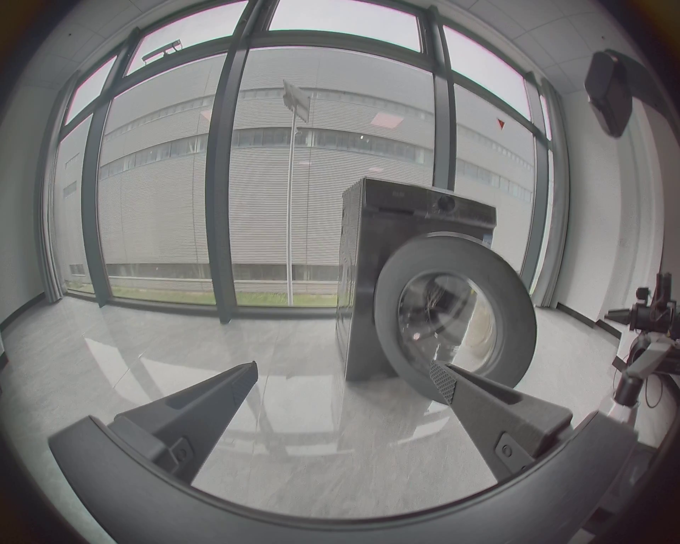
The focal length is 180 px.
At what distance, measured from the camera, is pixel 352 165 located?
1.089 metres

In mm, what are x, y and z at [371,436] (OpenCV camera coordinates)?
(116, 588, 517)

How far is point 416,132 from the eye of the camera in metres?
1.065

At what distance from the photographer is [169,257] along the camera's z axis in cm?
106.8

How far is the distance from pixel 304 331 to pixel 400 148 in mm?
1401

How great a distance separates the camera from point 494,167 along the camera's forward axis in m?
1.133

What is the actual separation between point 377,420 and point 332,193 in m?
1.225

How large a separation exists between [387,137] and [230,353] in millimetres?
1653

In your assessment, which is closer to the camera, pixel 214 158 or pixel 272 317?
pixel 214 158

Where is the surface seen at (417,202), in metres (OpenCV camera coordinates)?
(0.250, -0.223, 0.537)

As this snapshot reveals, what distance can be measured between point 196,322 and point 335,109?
68.02 inches

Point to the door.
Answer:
[452,319]

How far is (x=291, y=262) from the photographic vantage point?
4.046 feet

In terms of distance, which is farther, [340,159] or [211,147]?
[340,159]

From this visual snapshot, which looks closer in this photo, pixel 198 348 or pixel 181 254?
pixel 198 348

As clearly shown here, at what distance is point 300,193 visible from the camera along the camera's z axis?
1.101 m

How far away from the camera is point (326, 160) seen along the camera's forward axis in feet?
3.465

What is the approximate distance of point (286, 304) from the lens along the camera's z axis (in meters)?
1.327
